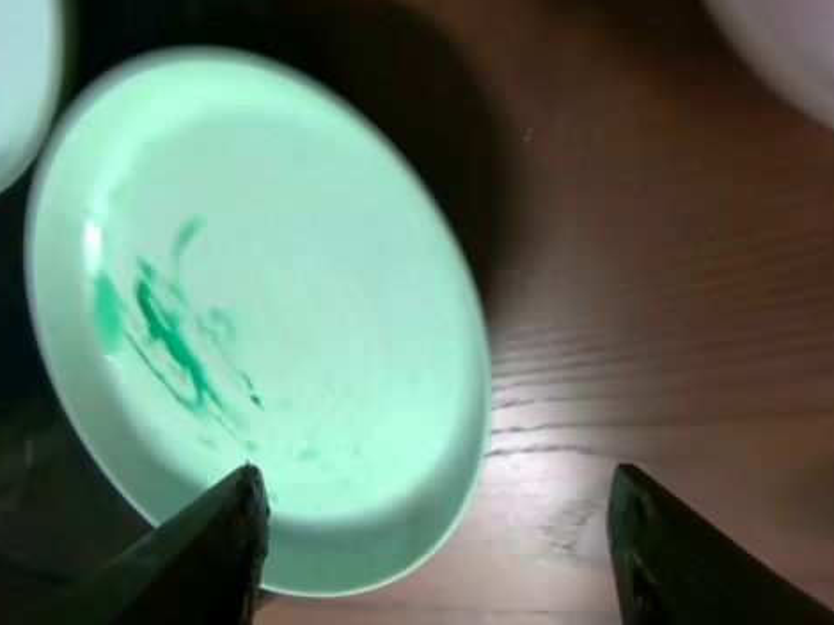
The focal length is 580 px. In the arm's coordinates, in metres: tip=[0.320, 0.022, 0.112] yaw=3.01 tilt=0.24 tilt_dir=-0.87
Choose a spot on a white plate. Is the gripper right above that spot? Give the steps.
White plate: pixel (254, 299)
Spot straight below the gripper: (490, 312)
Offset right in the image ~ -0.085 m
Offset up in the image ~ 0.004 m
Image right, in the arm's axes = (cos(yaw), sin(yaw)) = (cos(3.01), sin(3.01)) = (-0.991, 0.131)
Image up, in the arm's axes = (-sin(yaw), cos(yaw)) = (-0.131, -0.991)
Move = offset right * image right + offset up * image up = -0.085 * (-0.991, 0.131) + 0.004 * (-0.131, -0.991) = (0.084, -0.015) m
New position = tip + move = (0.320, 0.022) + (0.084, -0.015) = (0.404, 0.007) m
Distance to move = sqrt(0.084**2 + (-0.015)**2) = 0.085 m
Lined up (within 0.02 m)? 0.085 >= 0.02, so no
